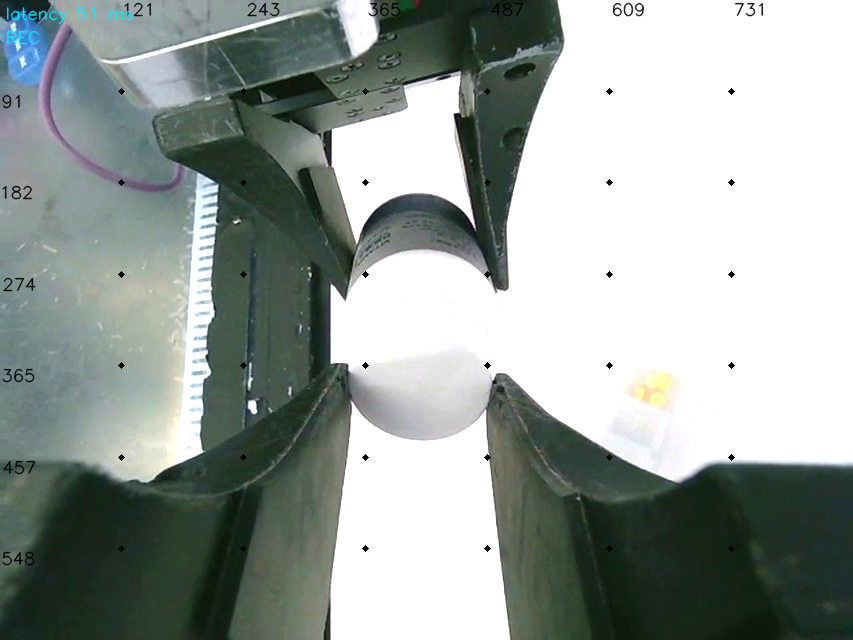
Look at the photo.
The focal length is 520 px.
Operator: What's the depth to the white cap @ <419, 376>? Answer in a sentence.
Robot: It's roughly 5.4 in from the lens.
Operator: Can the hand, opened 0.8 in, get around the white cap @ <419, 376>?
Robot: Nope.
